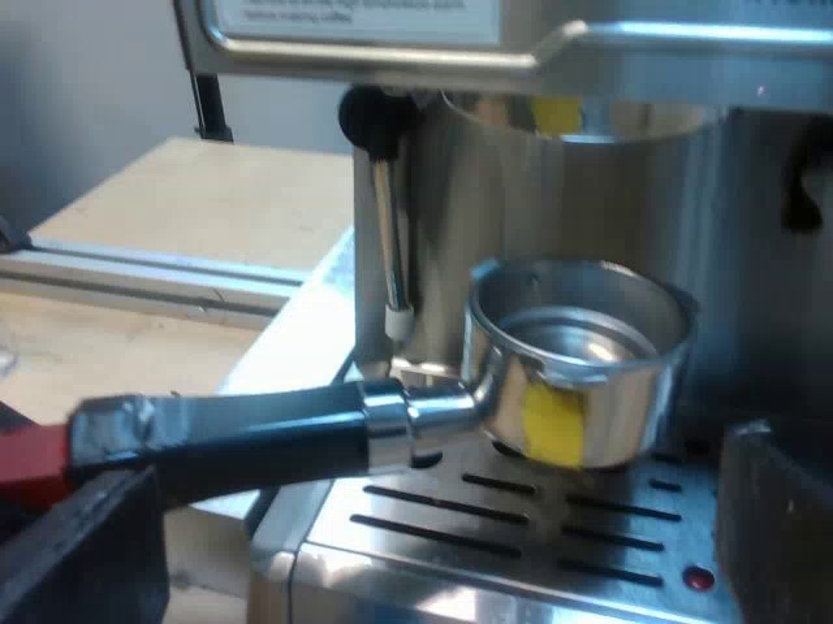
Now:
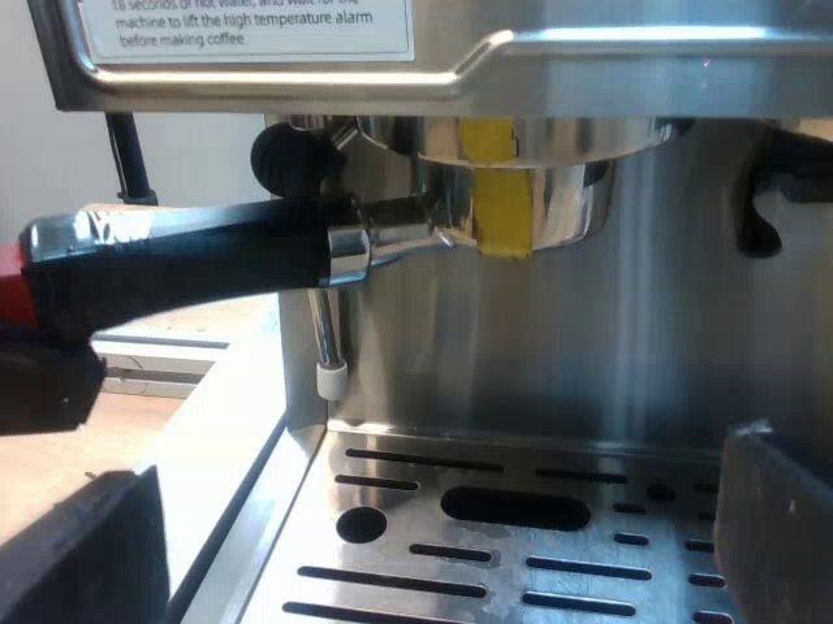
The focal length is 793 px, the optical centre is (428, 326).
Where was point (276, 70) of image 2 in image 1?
[377, 47]
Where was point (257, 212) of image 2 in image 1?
moved
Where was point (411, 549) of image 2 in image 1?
[464, 478]
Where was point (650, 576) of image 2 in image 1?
[680, 519]
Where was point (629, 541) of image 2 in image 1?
[663, 487]
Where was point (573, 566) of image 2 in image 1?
[610, 505]
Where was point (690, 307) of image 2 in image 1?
[741, 275]
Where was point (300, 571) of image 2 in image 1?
[363, 489]
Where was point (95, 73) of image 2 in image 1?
[223, 42]
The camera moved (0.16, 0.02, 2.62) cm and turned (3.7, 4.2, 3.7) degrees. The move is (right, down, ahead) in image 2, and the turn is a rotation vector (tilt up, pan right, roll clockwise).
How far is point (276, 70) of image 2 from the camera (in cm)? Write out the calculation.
In image 1: (377, 47)
Lens distortion: small
Without the rotation = (377, 47) rotated by (-3.7, -4.2, -3.7) degrees = (304, 107)
Disparity in y = 107 − 70 = 37 px
Pixels from centre = 107 − 326 = -219 px
Depth = (focal length × move down − pixels from centre × move ahead) / disparity = (793 × 0.02 − (-219) × 2.62) / 37 = (15.86 − (-573.78)) / 37 = 589.64 / 37 = 15.9 cm
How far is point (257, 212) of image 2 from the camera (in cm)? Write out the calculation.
In image 1: it moved, so can't triangulate
Depth ≈ 22.7 cm
